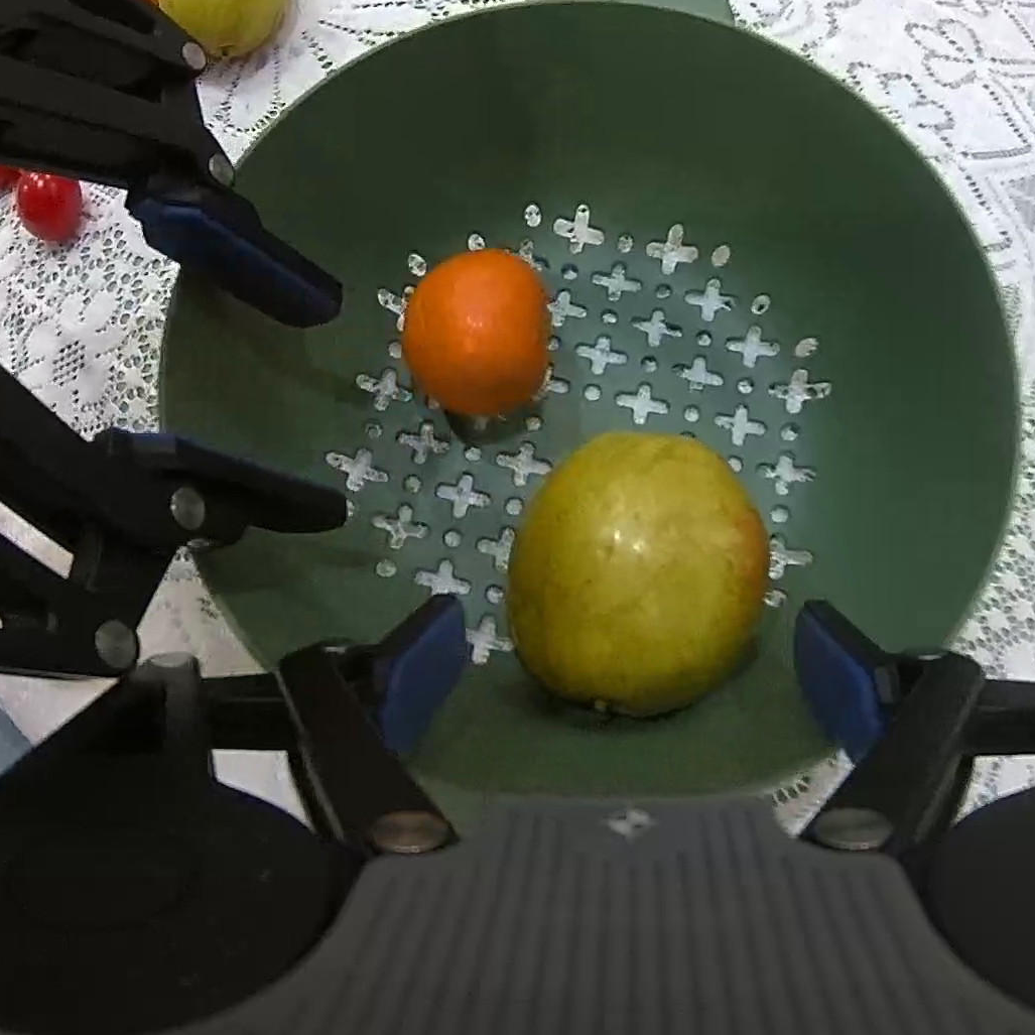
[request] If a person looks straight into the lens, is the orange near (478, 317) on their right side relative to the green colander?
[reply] yes
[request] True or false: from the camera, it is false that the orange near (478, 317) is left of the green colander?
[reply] false
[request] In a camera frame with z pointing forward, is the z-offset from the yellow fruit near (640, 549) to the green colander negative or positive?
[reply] positive
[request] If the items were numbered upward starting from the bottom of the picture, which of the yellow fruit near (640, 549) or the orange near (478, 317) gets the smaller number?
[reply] the yellow fruit
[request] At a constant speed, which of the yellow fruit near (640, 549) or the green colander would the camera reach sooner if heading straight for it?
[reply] the yellow fruit
